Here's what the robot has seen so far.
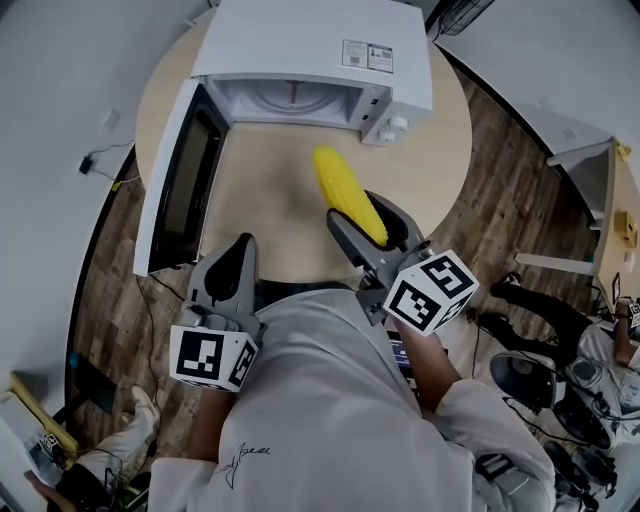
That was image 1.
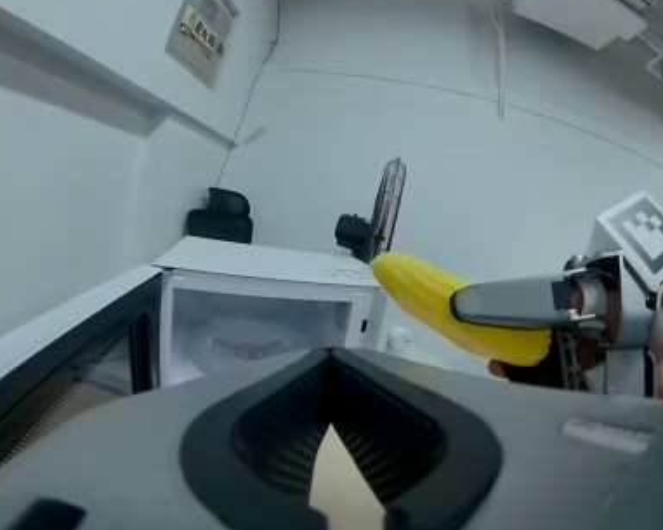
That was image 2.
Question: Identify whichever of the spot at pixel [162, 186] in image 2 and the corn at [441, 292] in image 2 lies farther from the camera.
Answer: The spot at pixel [162, 186] in image 2

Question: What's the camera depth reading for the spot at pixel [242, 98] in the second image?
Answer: 4.8 feet

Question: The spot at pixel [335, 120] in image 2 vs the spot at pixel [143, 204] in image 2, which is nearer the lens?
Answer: The spot at pixel [143, 204] in image 2

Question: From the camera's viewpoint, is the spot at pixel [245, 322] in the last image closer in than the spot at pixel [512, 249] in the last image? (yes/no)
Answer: Yes

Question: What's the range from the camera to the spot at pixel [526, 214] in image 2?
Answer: 5.2 feet

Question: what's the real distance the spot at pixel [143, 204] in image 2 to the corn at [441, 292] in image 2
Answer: 4.5 feet

